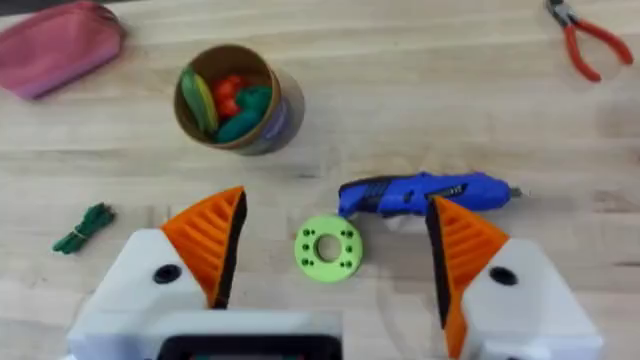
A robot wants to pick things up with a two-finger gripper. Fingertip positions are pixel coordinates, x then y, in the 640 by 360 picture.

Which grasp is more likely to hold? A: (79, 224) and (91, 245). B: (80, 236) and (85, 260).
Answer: A

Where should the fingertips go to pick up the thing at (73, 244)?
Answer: [[67, 229], [101, 243]]

